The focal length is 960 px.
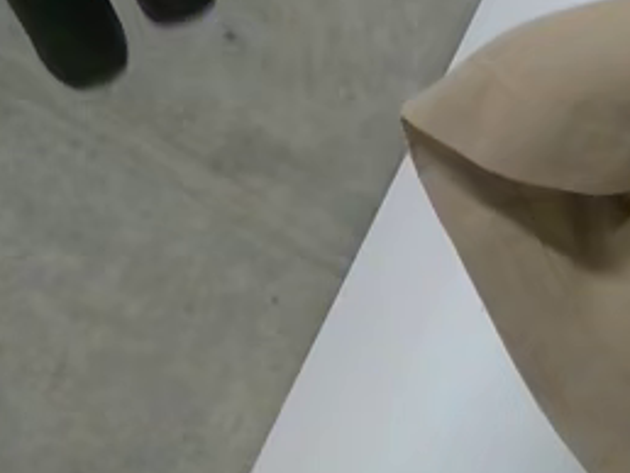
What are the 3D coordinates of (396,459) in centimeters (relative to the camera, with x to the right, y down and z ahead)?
(4.0, 10.7, 45.9)

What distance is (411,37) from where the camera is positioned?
722 millimetres

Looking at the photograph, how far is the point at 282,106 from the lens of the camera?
27.01 inches

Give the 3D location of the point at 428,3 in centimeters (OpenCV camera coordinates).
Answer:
(8.8, -17.9, 72.9)

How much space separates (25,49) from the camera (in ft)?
2.077

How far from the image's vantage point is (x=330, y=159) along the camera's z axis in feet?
2.281

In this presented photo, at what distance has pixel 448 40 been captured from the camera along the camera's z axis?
2.401ft

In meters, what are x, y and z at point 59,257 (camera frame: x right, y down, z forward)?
(-0.160, 0.013, 0.631)

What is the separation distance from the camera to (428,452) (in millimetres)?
435

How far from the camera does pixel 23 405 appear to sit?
618mm

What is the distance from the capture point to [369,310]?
0.602 m

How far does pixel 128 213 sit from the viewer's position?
647 mm
